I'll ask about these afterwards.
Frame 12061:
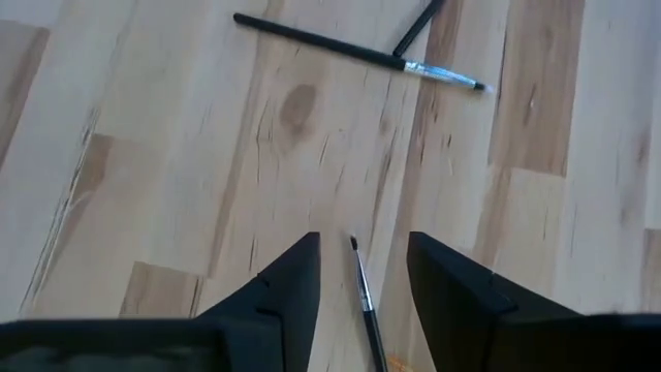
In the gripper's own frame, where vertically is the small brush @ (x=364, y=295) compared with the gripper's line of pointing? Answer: Offset is 59 mm down.
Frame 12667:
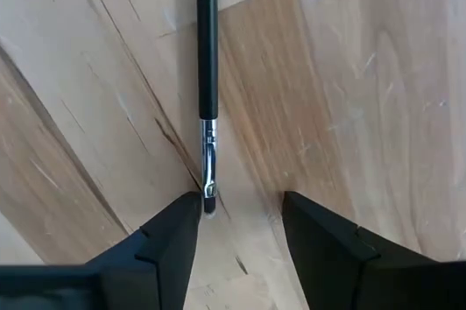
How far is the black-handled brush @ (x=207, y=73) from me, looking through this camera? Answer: 78 mm from the camera.
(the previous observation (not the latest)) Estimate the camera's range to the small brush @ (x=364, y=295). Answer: 174 mm.
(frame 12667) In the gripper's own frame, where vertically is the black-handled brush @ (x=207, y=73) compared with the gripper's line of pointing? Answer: The black-handled brush @ (x=207, y=73) is 48 mm up.
